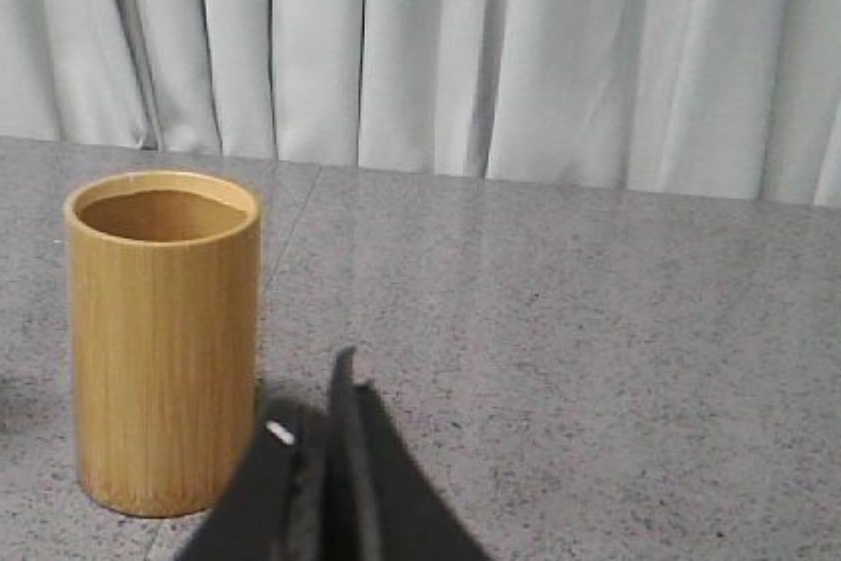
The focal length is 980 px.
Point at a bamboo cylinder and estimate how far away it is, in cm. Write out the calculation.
Position in the image: (147, 389)
Edges: (162, 171), (162, 515)
Size in pixels = 515 - 171 = 344 px
Actual size ≈ 15.1 cm
Distance = focal length · actual size / size in pixels = 980 · 15.1 / 344 = 43.0 cm
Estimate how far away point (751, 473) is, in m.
0.469
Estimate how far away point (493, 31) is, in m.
0.801
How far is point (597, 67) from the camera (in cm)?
78.7
